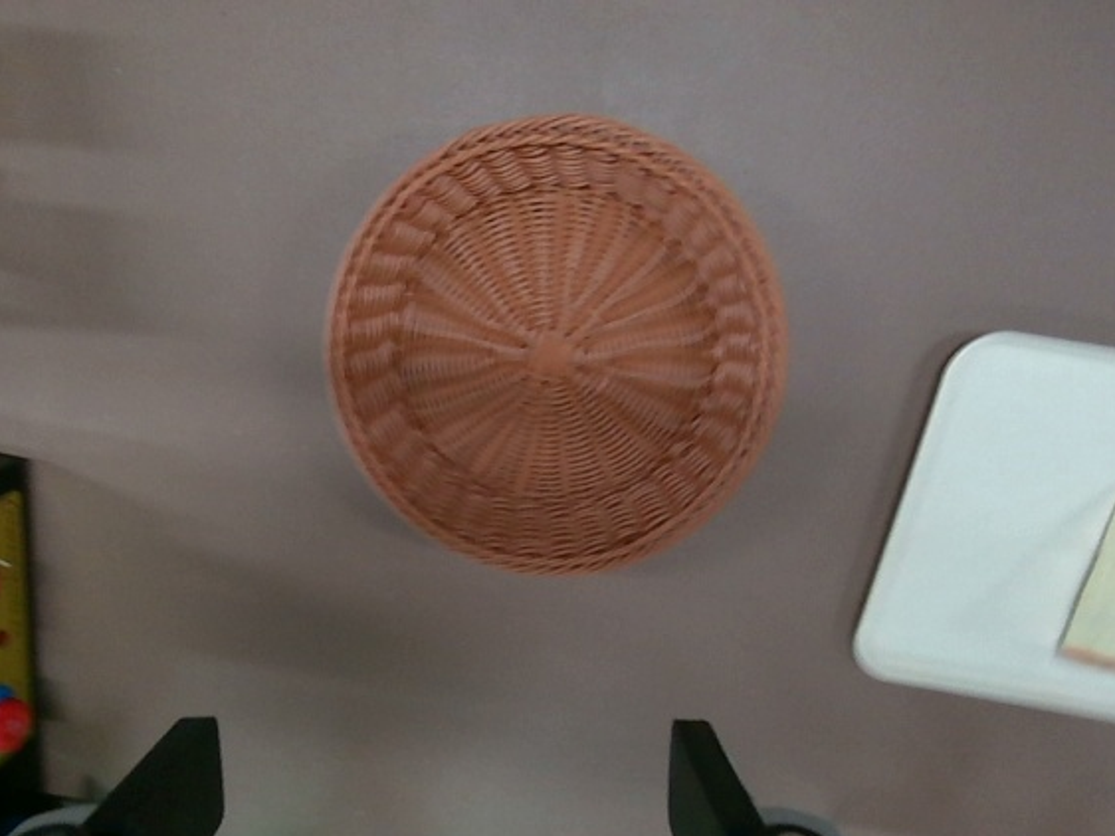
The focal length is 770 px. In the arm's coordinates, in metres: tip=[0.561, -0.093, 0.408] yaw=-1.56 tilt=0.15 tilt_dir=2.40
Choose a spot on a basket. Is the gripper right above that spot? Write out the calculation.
Basket: pixel (557, 369)
Going straight down, the gripper lands at: (547, 405)
Gap right in the picture ≈ 0.006 m
Gap up in the picture ≈ 0.025 m
Picture right, in the arm's axes = (cos(yaw), sin(yaw)) = (cos(-1.56), sin(-1.56)) = (0.011, -1.000)
Picture up, in the arm's axes = (-sin(yaw), cos(yaw)) = (1.000, 0.011)
Move = gap right · picture right + gap up · picture up = 0.006 · (0.011, -1.000) + 0.025 · (1.000, 0.011) = (0.025, -0.006) m
New position = tip + move = (0.561, -0.093) + (0.025, -0.006) = (0.586, -0.099) m
Distance to move = √(0.025² + (-0.006)²) = 0.026 m
Lined up (within 0.02 m)? 0.026 ≥ 0.02, so no
